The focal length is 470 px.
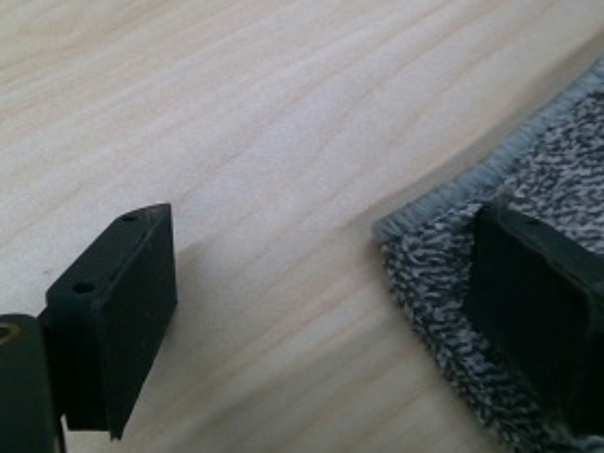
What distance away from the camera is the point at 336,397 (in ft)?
0.335

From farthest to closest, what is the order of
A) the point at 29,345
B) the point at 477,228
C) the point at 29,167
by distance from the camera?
the point at 29,167, the point at 477,228, the point at 29,345

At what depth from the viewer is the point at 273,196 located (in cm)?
11.4

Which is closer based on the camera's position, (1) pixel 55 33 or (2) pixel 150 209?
(2) pixel 150 209

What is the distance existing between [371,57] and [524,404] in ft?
0.296

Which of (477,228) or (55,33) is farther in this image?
(55,33)

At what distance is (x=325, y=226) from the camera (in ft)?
0.371

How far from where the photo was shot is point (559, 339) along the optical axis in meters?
0.069

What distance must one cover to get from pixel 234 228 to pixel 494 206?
57 millimetres

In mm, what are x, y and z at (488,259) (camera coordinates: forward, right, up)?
(86, 34, -6)

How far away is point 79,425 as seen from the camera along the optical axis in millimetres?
68

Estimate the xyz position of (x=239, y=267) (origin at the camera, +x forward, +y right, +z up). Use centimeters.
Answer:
(10.9, -1.5, -1.0)

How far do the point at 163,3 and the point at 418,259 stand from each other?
0.100 metres

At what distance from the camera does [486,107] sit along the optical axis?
0.124 meters

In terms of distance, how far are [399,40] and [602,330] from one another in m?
0.094

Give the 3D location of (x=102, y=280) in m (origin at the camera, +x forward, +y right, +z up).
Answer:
(0.067, -0.029, -0.008)

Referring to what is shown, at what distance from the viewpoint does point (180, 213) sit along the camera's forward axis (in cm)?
11.2

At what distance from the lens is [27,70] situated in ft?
0.398

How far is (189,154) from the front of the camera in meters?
0.116

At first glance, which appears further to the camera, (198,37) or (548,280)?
(198,37)

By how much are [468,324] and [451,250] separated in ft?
0.047

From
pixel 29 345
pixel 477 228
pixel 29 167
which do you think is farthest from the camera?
pixel 29 167

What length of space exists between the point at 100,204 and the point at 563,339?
99 millimetres
